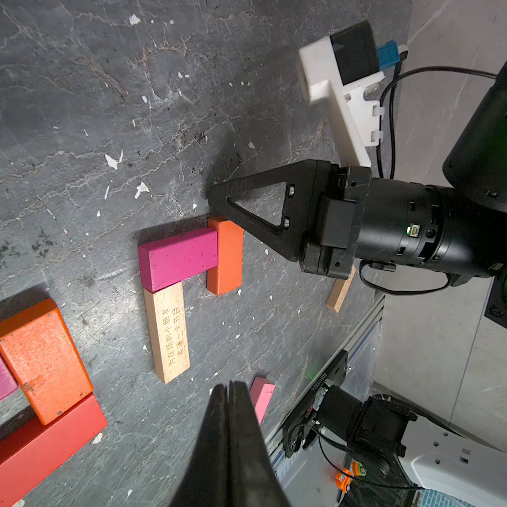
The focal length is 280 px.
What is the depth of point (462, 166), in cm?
16.2
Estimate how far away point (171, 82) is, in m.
0.180
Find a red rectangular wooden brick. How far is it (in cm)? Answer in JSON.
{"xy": [9, 470], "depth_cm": 14.7}
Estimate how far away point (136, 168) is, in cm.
17.5
